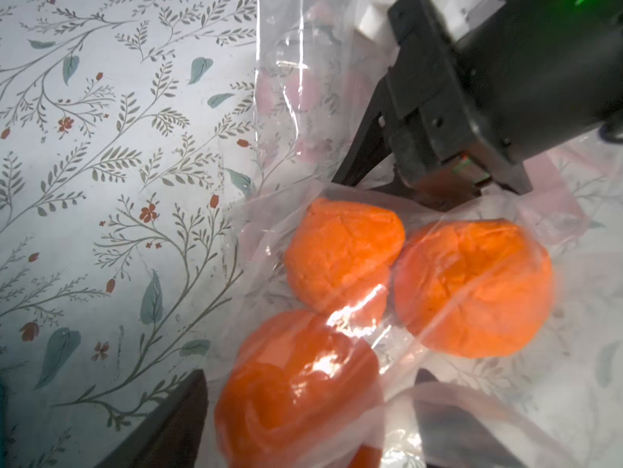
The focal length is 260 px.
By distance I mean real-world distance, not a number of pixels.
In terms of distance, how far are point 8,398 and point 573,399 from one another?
1.075 feet

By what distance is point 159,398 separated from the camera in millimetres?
152

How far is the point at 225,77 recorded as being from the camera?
22.8 centimetres

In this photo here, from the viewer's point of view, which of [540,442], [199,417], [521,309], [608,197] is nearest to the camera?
[199,417]

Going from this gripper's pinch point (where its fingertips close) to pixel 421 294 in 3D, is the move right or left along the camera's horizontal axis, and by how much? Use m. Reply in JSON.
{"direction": "right", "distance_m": 0.049}

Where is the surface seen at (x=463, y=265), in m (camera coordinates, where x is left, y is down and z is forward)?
(-0.063, 0.012, 0.110)

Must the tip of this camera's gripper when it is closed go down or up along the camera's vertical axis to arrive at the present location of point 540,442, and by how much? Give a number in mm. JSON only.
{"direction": "down", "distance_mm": 57}

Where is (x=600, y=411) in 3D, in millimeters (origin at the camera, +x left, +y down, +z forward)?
(-163, 94, 150)

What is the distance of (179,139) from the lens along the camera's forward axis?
20.8 centimetres

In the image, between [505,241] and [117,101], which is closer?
[505,241]

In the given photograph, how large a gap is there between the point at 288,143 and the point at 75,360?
0.193m

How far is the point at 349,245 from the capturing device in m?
0.118

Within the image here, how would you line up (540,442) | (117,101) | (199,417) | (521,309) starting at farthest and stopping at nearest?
(117,101)
(540,442)
(521,309)
(199,417)

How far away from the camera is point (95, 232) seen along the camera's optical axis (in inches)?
7.22

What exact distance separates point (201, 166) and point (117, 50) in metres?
0.151

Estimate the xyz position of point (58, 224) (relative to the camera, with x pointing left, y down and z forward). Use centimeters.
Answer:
(18.1, -0.6, 18.5)

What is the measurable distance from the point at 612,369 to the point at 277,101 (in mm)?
280

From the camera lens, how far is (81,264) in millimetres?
176

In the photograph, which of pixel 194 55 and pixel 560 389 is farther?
pixel 194 55

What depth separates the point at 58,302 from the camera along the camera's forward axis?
0.553 ft

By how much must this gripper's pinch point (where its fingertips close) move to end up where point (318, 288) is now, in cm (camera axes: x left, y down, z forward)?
(-0.4, -2.7, 2.5)

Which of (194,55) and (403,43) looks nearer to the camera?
(403,43)

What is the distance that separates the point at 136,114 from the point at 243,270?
0.521 ft

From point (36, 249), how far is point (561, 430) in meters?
0.344

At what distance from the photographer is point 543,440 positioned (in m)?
0.146

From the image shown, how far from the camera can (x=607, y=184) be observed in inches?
7.68

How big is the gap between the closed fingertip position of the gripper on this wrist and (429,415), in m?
0.040
